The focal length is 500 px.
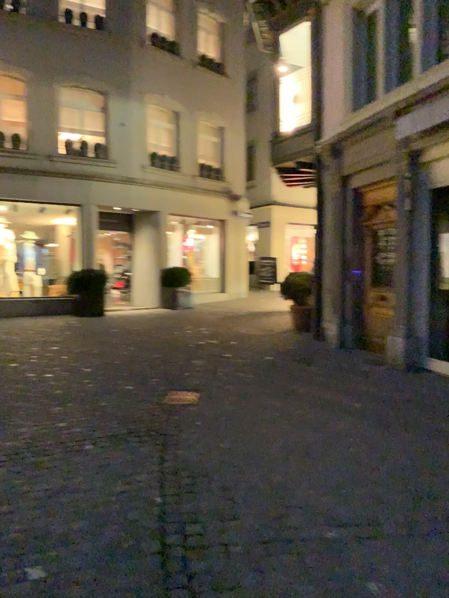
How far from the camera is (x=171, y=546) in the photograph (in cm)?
234

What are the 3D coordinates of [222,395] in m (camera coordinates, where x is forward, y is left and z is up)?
(4.98, 0.01, -1.03)

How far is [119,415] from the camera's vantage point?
4277 millimetres

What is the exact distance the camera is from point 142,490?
2.90 metres

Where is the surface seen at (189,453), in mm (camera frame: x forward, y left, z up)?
(3471, 239, -1125)

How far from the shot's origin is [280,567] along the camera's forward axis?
2.17 meters

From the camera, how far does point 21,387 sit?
4.98m

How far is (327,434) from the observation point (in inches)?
150

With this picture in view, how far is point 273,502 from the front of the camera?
2.76m

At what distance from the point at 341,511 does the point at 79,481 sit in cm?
154

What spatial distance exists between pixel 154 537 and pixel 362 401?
272cm

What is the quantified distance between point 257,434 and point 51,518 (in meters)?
1.72

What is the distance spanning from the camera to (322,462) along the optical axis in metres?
3.30

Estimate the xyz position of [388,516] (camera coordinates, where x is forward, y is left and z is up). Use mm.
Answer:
(2568, -852, -1159)

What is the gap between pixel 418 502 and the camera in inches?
107
